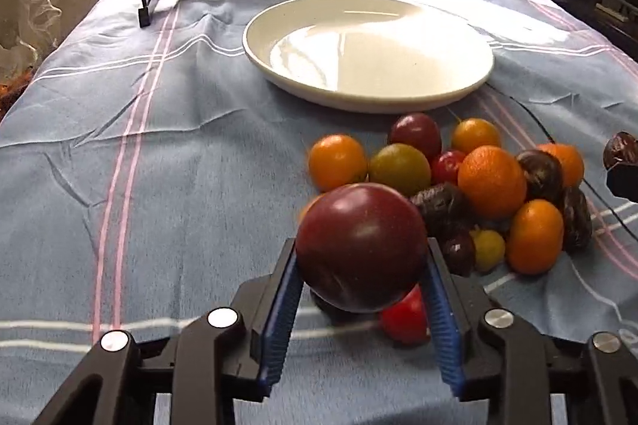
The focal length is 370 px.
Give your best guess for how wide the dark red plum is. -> Roughly 1.6 inches
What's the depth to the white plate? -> Roughly 15.4 inches
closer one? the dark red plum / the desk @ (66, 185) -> The dark red plum
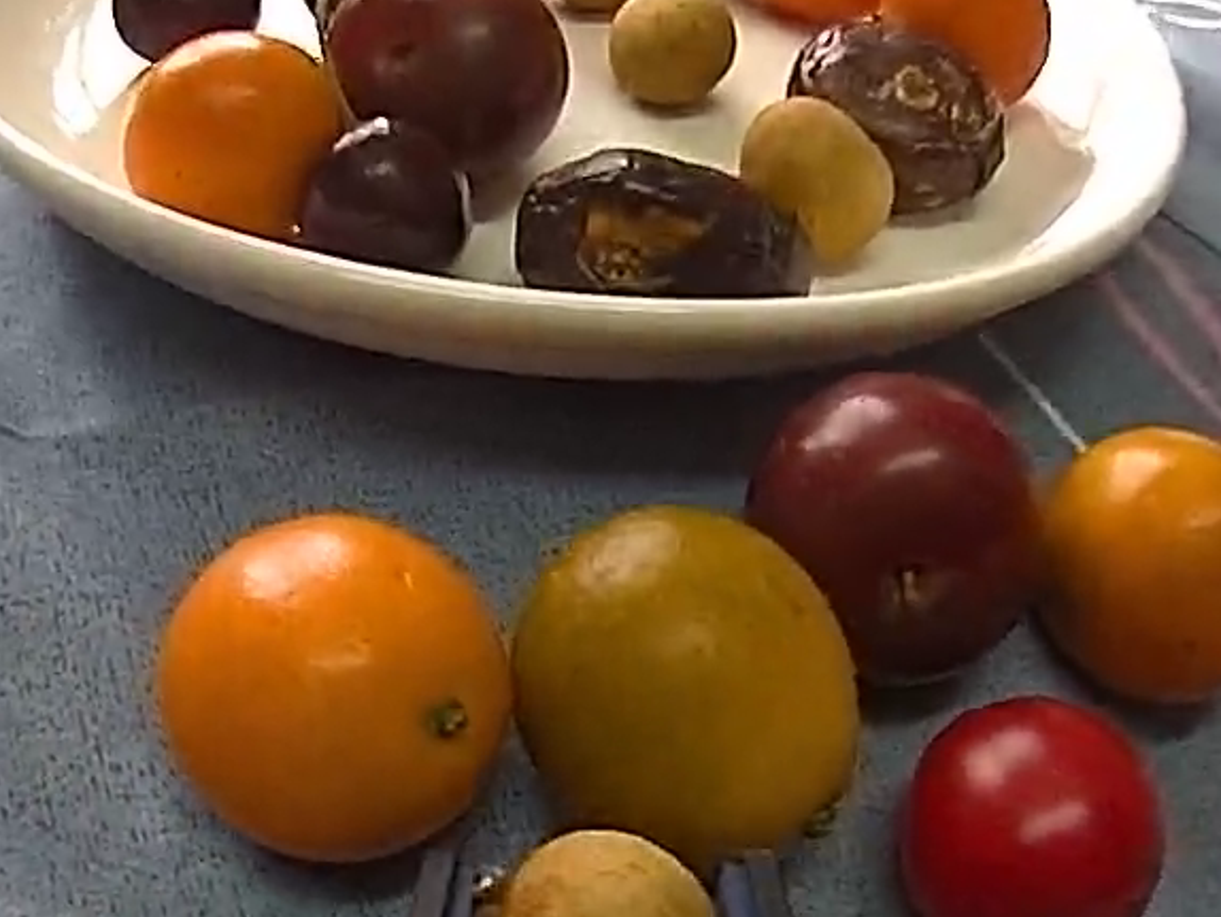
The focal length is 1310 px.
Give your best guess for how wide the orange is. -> Roughly 1.5 inches
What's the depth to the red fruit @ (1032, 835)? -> Roughly 5.2 inches
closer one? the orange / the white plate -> The orange
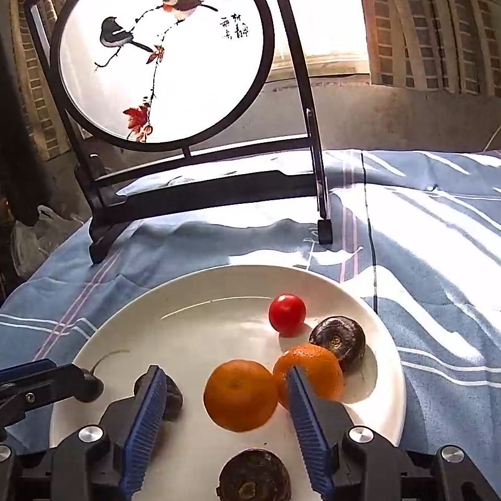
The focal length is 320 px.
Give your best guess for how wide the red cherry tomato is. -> Roughly 1.2 inches
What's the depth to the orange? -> Roughly 6.3 inches
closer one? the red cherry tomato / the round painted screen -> The red cherry tomato
